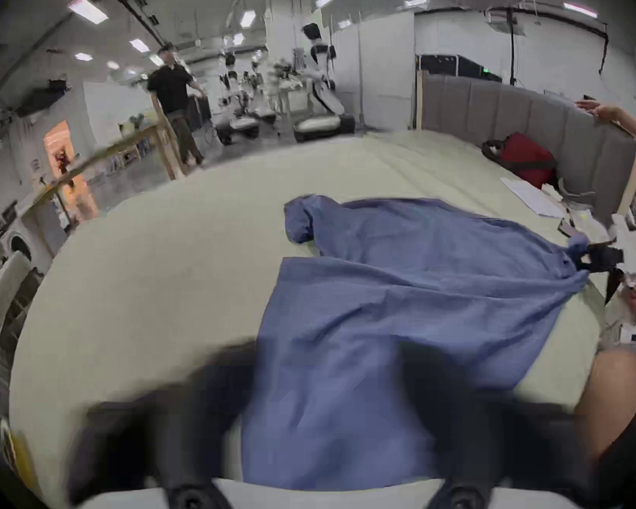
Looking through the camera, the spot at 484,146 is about 66 centimetres away.
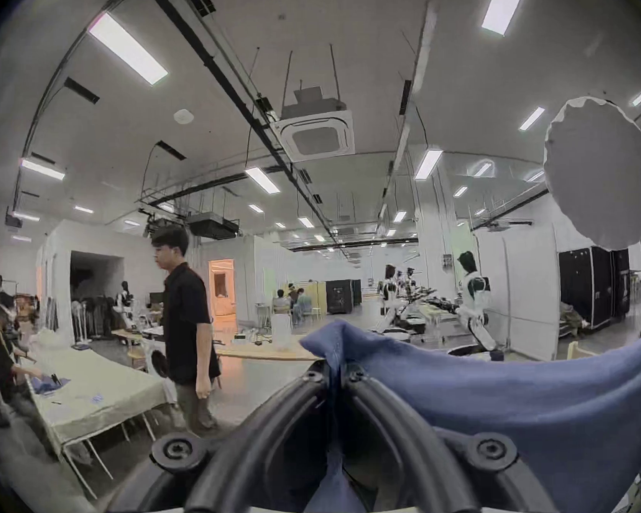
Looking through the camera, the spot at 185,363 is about 92 centimetres away.
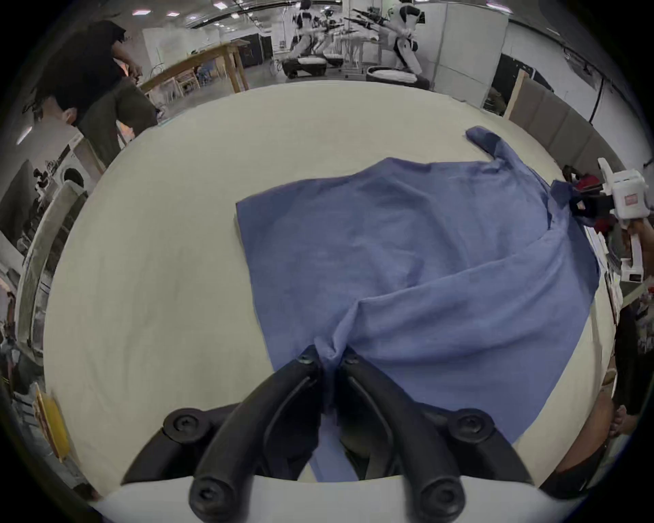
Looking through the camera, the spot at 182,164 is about 25 centimetres away.
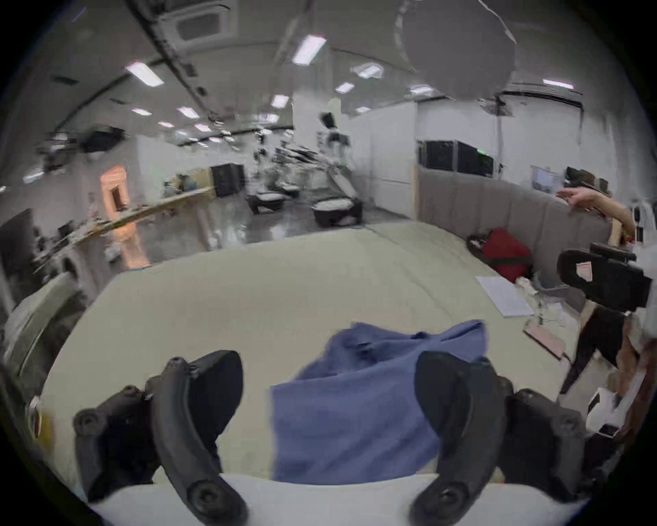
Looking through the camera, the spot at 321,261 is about 74 centimetres away.
